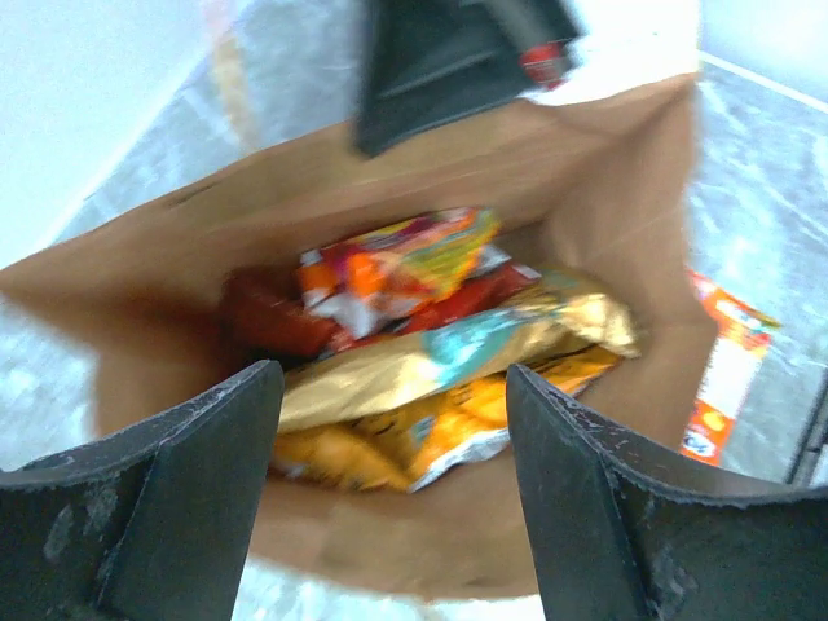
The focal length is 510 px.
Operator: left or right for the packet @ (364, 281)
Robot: left
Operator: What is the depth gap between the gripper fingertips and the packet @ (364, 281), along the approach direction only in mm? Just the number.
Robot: 124
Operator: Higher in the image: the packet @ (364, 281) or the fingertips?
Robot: the packet @ (364, 281)
